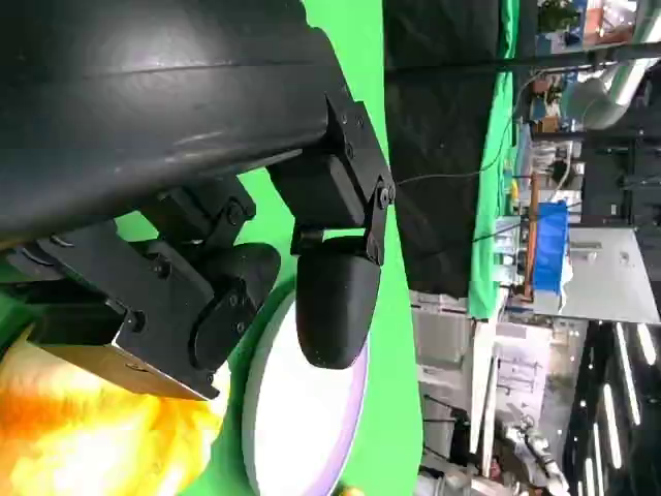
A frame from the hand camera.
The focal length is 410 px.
the plate at 310,424 depth estimate: 0.36 m
point 86,475 depth estimate: 0.13 m
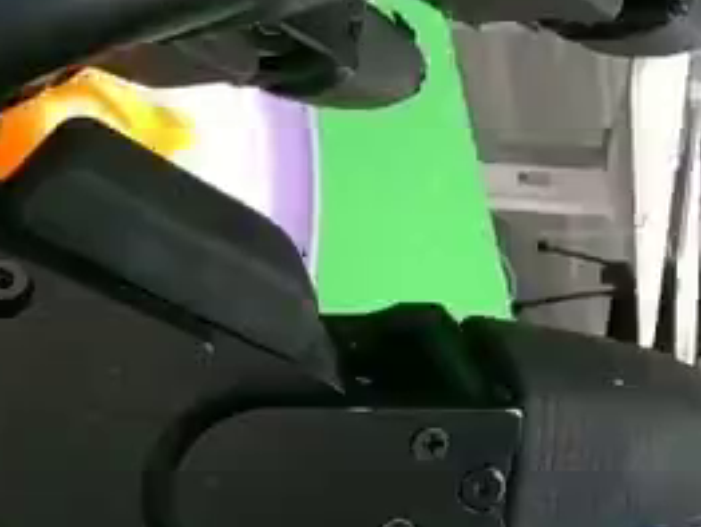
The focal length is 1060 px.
the plate at 252,148 depth estimate: 0.40 m
point 236,183 depth estimate: 0.39 m
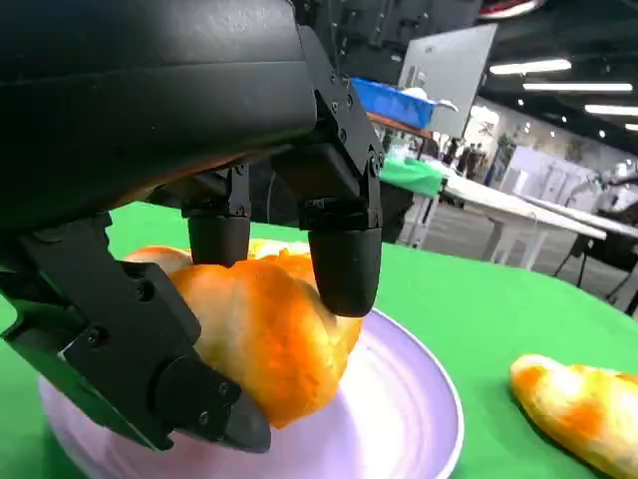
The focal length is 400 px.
point 495,169 depth estimate: 5.83 m
point 258,99 depth estimate: 0.08 m
